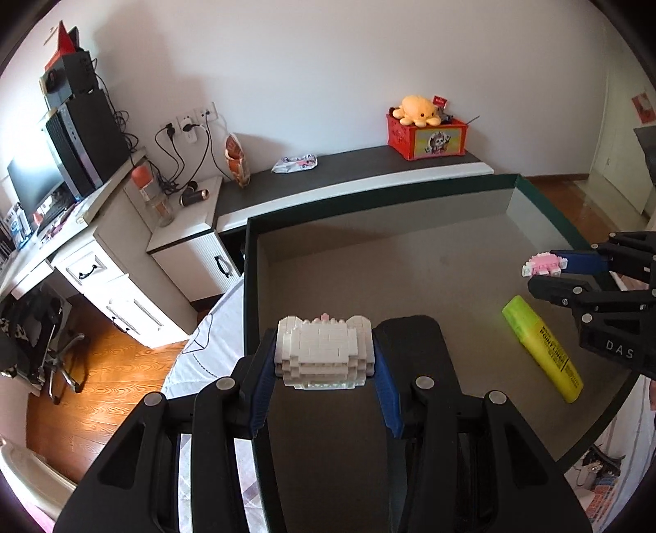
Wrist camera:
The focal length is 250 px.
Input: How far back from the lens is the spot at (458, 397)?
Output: 68 mm
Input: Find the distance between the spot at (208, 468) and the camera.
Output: 41 mm
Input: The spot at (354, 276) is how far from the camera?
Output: 209 mm
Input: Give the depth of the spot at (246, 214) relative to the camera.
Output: 865 mm
